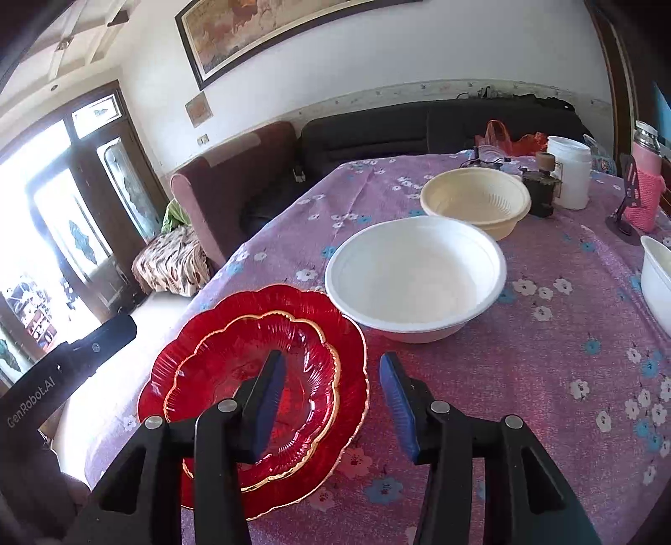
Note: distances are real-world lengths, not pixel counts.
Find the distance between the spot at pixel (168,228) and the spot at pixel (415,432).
Roughly 284.8 cm
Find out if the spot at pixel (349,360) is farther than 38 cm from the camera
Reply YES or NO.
NO
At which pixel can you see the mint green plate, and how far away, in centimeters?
I can't find the mint green plate in this picture.
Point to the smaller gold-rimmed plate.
(232,363)
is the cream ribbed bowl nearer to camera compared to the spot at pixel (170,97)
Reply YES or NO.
YES
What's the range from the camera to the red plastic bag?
Roughly 72.9 cm
